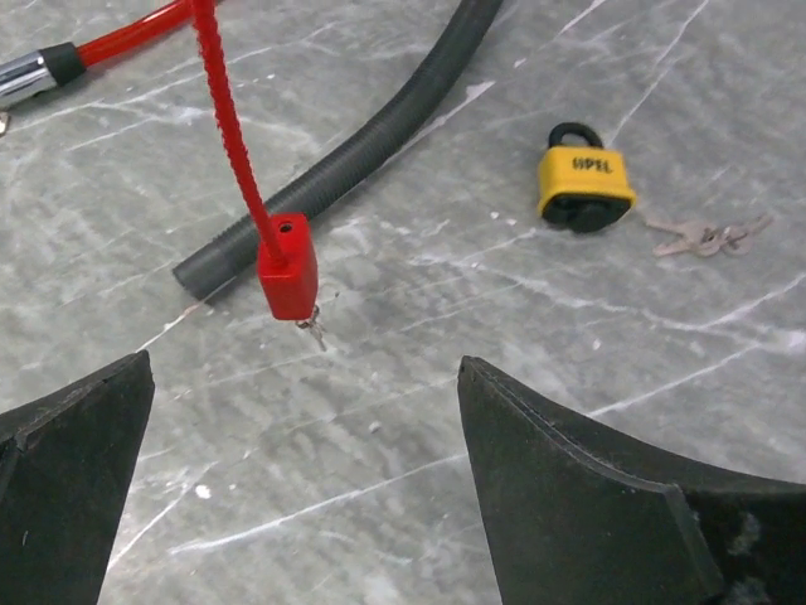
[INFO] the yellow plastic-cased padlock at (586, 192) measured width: 47 mm
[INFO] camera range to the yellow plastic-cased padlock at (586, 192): 298 mm
